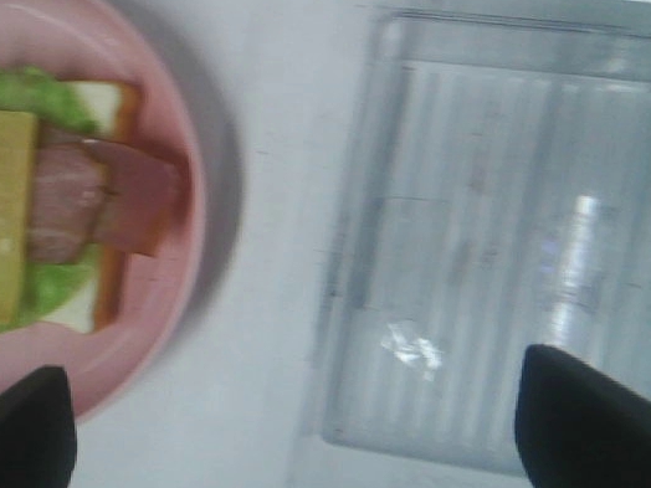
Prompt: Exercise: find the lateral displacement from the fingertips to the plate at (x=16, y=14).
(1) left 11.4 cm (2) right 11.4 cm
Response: 1

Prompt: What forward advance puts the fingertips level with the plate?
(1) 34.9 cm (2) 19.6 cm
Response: 2

